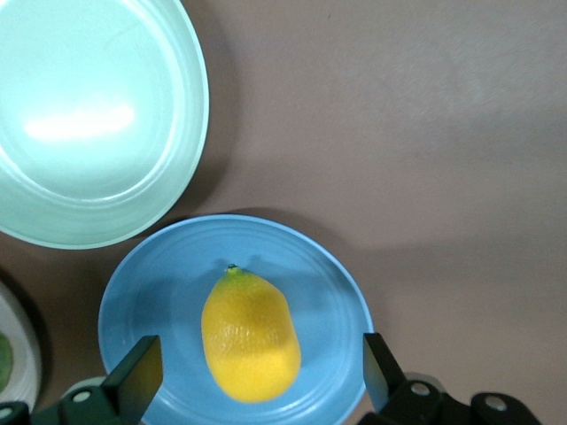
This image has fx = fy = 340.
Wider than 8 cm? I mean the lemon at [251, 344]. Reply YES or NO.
NO

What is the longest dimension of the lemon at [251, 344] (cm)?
8.6 cm

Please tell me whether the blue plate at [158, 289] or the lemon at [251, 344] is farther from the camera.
The blue plate

